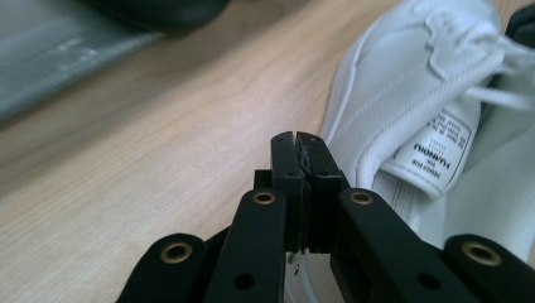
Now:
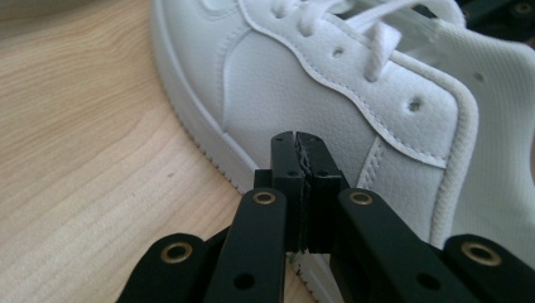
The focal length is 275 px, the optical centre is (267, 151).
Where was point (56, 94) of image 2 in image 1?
[209, 134]
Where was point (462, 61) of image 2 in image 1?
out of view
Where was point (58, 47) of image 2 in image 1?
[205, 93]
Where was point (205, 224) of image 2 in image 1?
hidden
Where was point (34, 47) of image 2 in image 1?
[189, 94]
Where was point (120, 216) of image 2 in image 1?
hidden
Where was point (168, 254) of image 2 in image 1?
on the gripper
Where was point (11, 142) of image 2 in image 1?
[185, 175]
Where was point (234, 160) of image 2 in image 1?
hidden
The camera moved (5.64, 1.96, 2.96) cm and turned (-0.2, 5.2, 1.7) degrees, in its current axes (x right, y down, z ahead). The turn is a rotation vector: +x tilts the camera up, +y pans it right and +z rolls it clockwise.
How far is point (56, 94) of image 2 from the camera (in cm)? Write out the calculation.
Same point in image 1: (209, 134)
Lens distortion: small
Corrected for the turn = (209, 134) rotated by (0.2, -5.2, -1.7) degrees = (182, 135)
Parallax in x = 182 − 56 = 126 px
Pixels from centre = 182 − 267 = -85 px
Depth = (focal length × move right − pixels from centre × move ahead) / parallax = (275 × 5.64 − (-85) × 2.96) / 126 = (1551 − (-251.6)) / 126 = 1802.6 / 126 = 14.3 cm
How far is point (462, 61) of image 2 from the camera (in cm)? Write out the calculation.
Same point in image 1: out of view, so can't triangulate
Depth by eye ≈ 9.3 cm
